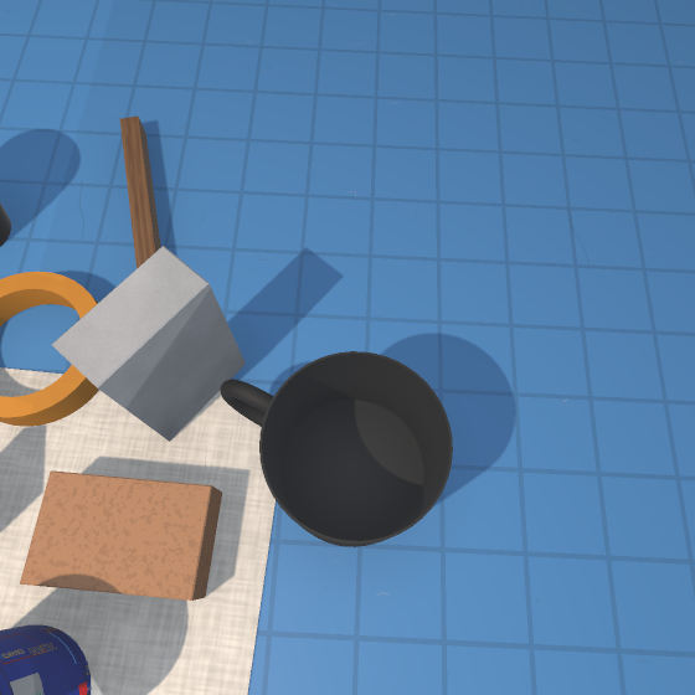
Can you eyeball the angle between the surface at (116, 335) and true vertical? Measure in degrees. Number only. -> 90
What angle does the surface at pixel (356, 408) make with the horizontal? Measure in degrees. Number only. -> 0
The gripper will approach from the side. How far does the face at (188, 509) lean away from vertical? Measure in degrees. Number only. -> 90
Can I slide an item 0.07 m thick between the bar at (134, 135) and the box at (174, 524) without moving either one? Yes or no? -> Yes
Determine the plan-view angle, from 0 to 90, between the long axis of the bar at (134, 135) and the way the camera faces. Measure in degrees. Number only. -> 15
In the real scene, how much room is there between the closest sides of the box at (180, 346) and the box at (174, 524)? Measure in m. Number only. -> 0.03
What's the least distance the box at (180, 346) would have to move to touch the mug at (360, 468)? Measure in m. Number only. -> 0.02
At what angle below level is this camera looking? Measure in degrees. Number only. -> 69
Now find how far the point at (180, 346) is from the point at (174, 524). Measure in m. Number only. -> 0.10
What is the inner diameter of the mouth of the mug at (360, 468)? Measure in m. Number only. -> 0.09
